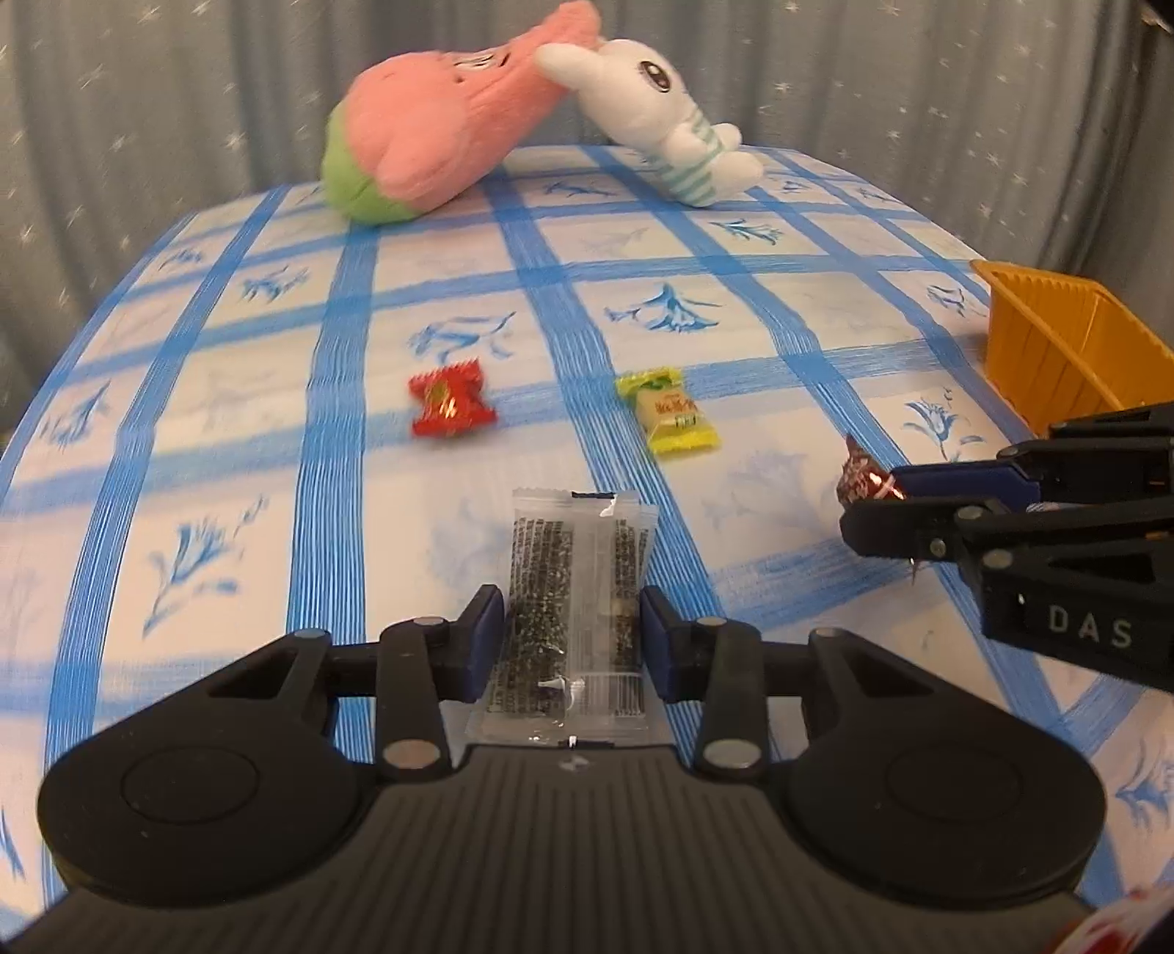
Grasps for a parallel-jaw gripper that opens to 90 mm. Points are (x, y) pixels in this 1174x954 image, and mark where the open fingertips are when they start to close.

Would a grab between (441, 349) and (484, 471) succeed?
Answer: Yes

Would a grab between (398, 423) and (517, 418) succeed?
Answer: Yes

